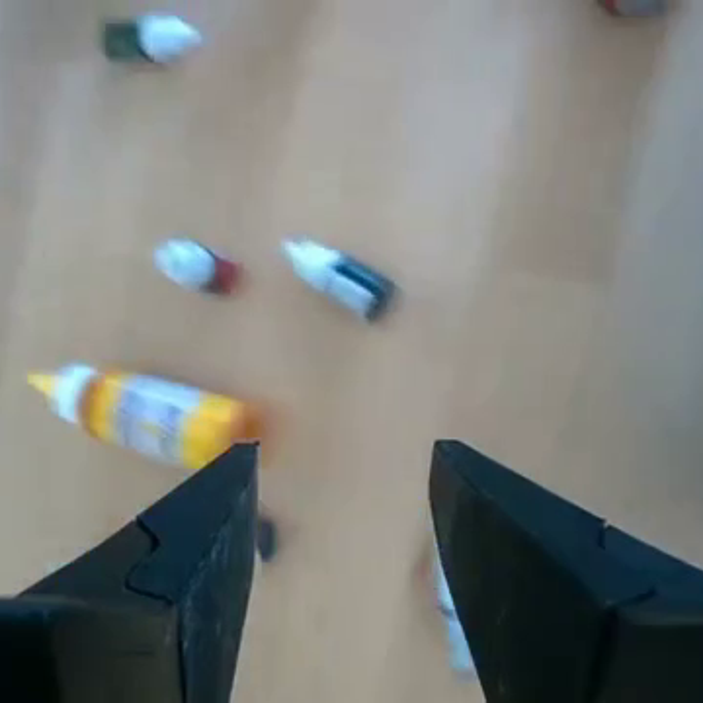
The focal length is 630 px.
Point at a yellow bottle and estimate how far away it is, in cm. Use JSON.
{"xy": [137, 411], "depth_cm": 27.4}
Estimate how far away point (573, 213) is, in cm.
24.7
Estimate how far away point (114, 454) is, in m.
0.315
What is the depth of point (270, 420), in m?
0.287
